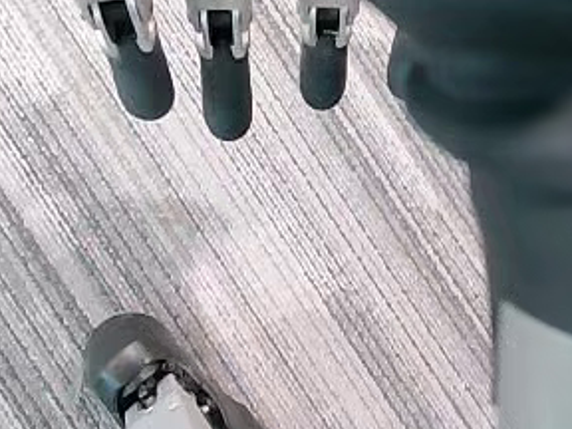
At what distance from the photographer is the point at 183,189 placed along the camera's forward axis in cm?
43.1

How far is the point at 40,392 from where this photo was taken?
0.401 metres

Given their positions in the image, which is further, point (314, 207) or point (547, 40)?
point (314, 207)

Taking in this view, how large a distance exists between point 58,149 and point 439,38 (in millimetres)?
403

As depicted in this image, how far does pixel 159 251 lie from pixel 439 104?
381 mm

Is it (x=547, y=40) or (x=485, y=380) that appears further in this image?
(x=485, y=380)

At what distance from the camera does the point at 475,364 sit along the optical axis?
0.453 metres

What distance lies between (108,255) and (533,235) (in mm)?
388

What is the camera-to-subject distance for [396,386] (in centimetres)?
44.1

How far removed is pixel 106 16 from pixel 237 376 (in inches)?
12.74

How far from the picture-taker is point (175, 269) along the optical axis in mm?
424

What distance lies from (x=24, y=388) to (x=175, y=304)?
0.111 meters

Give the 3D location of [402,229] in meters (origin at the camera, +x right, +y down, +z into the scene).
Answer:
(0.088, 0.011, 0.458)

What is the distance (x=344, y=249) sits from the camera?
1.469 feet

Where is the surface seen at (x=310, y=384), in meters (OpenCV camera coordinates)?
(0.018, 0.121, 0.430)

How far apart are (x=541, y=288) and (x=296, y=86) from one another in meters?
0.407

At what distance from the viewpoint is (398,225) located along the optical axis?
458mm

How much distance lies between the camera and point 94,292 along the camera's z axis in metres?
0.413

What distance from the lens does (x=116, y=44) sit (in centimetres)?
15.0

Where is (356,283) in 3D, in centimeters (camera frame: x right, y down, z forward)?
(5.2, 5.1, 44.6)
